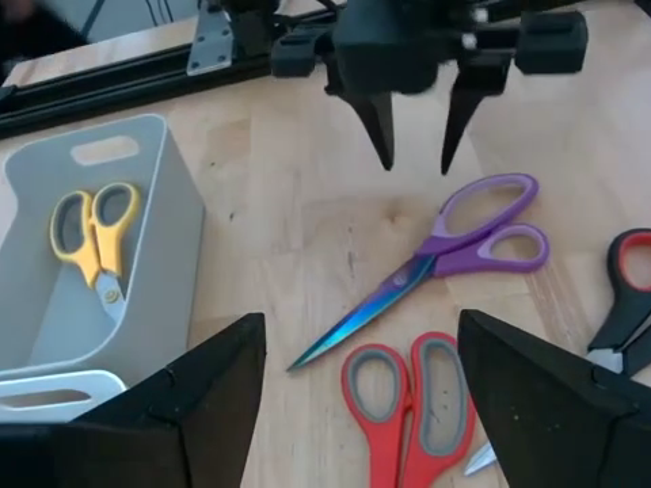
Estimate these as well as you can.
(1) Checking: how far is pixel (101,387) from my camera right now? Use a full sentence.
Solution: From the lens, pixel (101,387) is about 0.206 m away.
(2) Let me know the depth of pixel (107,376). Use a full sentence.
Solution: From where the picture was taken, pixel (107,376) is about 0.200 m away.
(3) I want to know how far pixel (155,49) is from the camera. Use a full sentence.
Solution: Seen from the camera, pixel (155,49) lies at a depth of 0.541 m.
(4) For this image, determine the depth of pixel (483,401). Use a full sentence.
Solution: The distance between the lens and pixel (483,401) is 0.093 m.
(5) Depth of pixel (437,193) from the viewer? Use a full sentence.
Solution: From the lens, pixel (437,193) is about 0.327 m away.
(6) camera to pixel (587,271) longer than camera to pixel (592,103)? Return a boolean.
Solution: false
